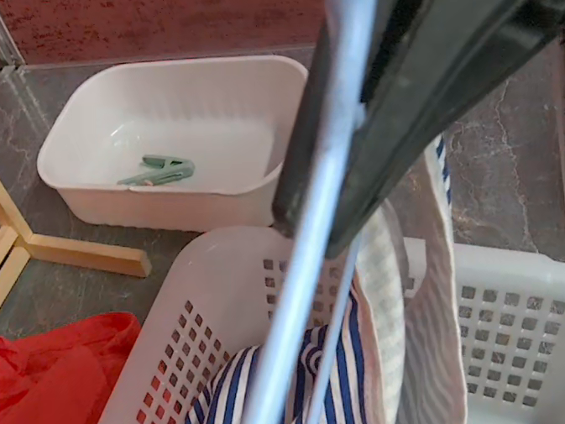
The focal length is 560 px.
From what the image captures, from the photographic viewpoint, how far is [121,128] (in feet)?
1.99

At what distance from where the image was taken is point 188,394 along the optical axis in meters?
0.35

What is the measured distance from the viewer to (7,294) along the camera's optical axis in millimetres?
493

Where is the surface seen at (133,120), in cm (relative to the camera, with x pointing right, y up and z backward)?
(-16.5, 9.2, -60.8)

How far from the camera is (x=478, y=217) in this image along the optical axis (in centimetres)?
48.5

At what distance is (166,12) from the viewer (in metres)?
0.76

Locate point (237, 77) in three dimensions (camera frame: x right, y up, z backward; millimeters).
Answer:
(-49, 119, -567)

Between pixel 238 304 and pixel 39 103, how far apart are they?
0.46m

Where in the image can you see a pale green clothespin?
(159,172)

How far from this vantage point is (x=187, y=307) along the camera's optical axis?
352 mm

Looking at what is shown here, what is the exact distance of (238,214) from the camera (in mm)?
472

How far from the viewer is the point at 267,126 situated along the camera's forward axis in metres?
0.58
